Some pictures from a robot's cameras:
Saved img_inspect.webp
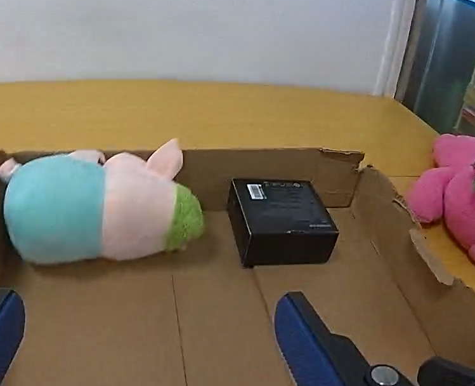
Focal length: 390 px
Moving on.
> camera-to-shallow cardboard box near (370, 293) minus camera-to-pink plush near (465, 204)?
About -7.9cm
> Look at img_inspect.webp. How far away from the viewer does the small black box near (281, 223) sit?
About 39.7cm
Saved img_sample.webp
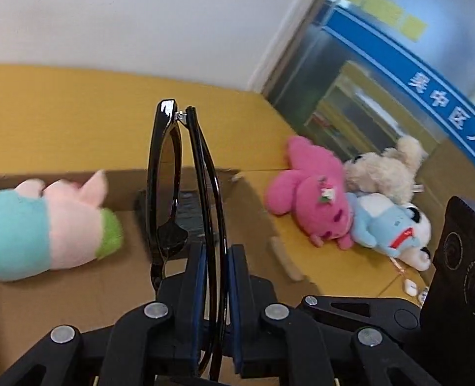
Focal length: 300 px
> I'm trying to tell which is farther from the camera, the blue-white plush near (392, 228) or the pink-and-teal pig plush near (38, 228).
The blue-white plush
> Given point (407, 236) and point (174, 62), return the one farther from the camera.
Point (174, 62)
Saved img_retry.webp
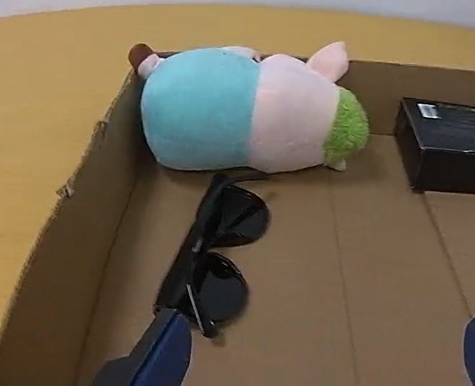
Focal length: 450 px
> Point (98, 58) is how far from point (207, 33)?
About 17.8cm
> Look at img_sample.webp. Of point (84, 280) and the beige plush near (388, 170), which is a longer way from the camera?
The beige plush near (388, 170)
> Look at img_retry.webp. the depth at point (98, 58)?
About 60.1cm
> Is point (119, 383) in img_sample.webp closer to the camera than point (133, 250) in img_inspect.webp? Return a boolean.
True
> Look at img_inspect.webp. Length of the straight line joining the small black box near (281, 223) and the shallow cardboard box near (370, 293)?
About 12.9cm
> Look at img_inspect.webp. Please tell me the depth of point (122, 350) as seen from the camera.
About 29.2cm
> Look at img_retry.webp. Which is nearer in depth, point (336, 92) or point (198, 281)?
Point (198, 281)
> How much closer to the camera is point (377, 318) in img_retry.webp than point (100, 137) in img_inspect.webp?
30.2cm
